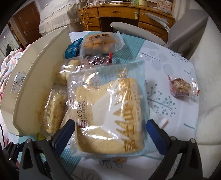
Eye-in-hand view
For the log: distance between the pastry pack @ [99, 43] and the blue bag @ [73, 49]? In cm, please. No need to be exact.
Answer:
7 cm
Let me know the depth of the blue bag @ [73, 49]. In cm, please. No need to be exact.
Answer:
18 cm
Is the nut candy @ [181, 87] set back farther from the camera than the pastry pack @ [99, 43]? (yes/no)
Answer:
no
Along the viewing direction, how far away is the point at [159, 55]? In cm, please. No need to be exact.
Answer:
19 cm
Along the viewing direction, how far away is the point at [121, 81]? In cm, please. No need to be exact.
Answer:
11 cm
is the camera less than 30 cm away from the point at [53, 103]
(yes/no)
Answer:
yes
